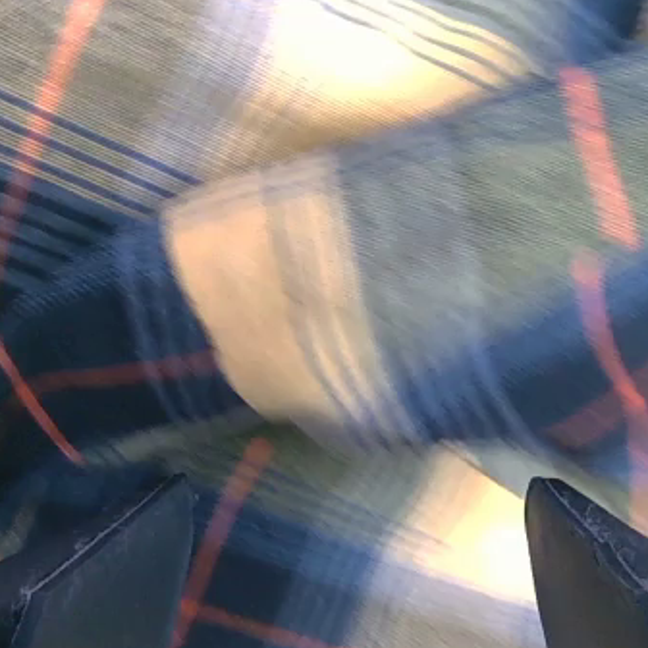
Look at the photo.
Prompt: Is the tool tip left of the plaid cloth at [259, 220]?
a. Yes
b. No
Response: b

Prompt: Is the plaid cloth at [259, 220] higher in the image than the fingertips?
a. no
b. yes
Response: b

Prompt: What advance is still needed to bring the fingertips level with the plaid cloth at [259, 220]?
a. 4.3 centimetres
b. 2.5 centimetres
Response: b

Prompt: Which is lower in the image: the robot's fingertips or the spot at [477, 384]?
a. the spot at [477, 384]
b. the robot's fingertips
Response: b

